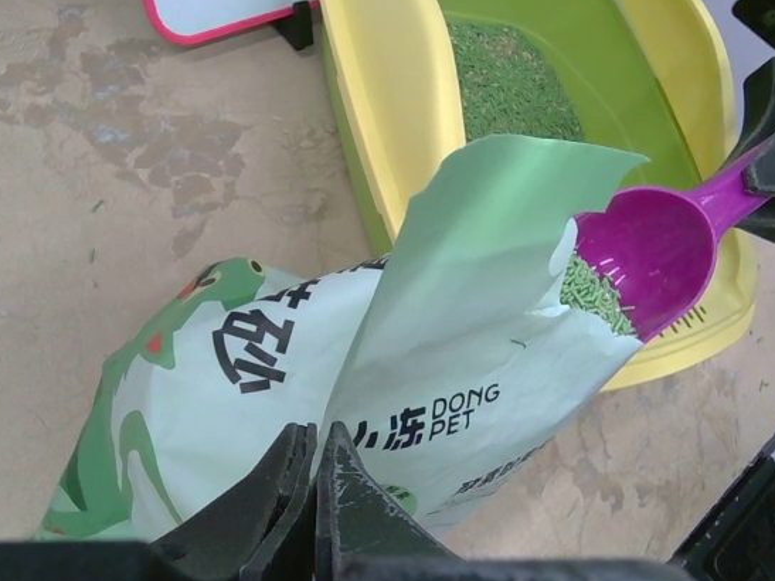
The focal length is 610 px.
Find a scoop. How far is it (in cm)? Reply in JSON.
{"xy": [648, 241], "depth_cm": 26.1}
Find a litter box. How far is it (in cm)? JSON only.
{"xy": [626, 40], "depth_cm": 50.3}
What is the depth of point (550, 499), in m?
0.427
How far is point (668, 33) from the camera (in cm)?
45.4
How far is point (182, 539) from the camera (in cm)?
7.8
